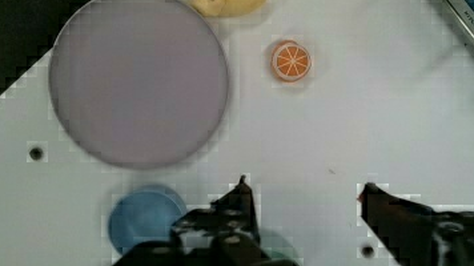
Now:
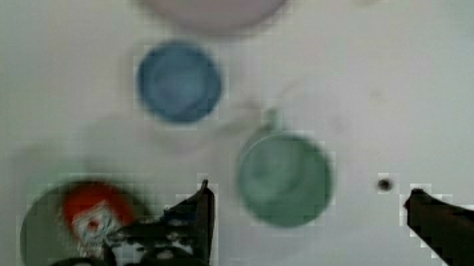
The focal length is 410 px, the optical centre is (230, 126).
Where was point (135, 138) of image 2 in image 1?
[168, 39]
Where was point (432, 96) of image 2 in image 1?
out of view
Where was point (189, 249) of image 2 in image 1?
on the gripper
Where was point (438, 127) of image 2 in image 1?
out of view
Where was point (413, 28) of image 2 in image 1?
out of view
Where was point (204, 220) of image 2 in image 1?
on the gripper
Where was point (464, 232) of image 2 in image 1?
on the gripper
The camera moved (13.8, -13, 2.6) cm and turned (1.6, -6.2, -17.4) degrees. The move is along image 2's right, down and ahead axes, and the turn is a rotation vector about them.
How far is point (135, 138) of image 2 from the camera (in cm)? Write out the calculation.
Same point in image 1: (168, 39)
Lens distortion: small
Without the rotation = (168, 39) rotated by (-1.6, 6.2, 17.4) degrees = (239, 44)
Shift in x = 239 − 135 = 104 px
Pixels from centre = 239 − 230 = 9 px
Depth = (focal length × move right − pixels from centre × move ahead) / shift = (410 × 13.8 − 9 × 2.6) / 104 = (5658 − 23.4) / 104 = 5634.6 / 104 = 54.2 cm
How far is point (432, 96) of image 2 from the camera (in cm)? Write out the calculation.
Same point in image 1: out of view, so can't triangulate
Depth by eye ≈ 53.1 cm
